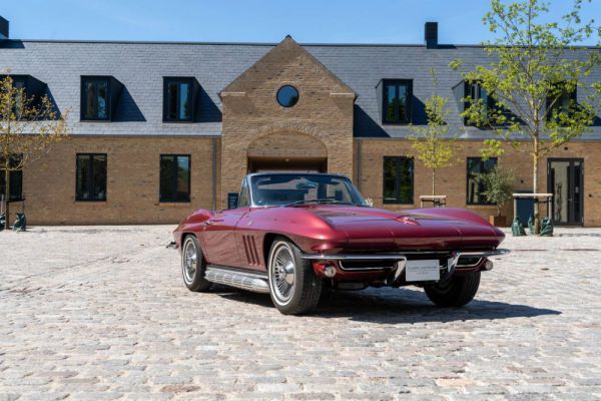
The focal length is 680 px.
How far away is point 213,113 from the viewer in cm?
2825

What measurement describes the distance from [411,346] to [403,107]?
957 inches

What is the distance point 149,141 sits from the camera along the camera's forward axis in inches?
1085

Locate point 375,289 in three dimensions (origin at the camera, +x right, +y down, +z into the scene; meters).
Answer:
(0.89, 1.05, 8.13)

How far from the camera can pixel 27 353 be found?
445 centimetres

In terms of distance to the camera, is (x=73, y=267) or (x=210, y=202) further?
(x=210, y=202)

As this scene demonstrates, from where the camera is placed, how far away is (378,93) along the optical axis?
28.9 metres

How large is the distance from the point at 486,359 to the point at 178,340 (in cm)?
212

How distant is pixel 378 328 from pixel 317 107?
22.0 meters

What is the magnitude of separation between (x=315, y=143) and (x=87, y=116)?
9381 mm

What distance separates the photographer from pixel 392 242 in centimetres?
551

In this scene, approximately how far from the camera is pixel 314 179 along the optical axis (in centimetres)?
704

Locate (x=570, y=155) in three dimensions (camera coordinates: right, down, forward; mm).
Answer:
(11048, -1824, 27984)

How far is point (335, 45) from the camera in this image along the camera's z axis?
31547 mm

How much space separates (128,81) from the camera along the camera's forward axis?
29.2 m

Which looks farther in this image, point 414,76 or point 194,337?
point 414,76

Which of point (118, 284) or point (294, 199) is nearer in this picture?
point (294, 199)

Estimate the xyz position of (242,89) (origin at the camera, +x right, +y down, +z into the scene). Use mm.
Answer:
(-2252, -4328, 26734)

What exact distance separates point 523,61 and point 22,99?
18533mm

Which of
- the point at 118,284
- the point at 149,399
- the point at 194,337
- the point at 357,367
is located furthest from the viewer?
the point at 118,284

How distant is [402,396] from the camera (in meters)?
3.46

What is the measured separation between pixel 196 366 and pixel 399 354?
130cm

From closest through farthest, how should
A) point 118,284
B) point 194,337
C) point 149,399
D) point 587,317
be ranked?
point 149,399, point 194,337, point 587,317, point 118,284
